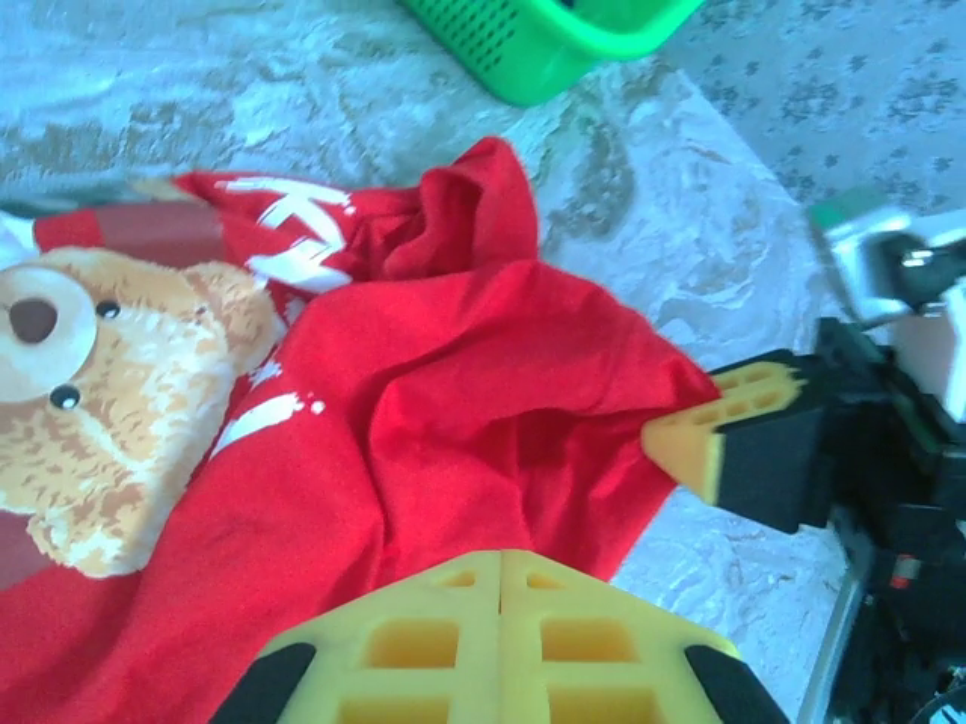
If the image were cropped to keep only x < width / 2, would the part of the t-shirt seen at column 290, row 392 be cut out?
no
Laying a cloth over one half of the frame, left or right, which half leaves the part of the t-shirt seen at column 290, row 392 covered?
left
